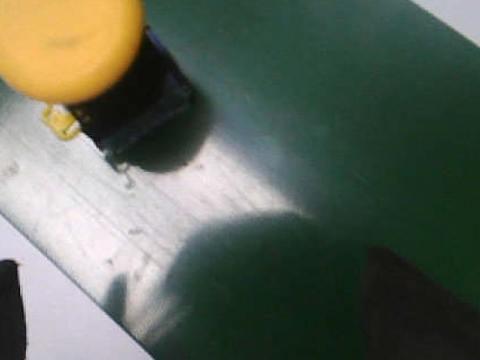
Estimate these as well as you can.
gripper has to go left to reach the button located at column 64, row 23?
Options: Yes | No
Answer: Yes
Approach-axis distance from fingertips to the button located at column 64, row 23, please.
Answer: 1.7 cm
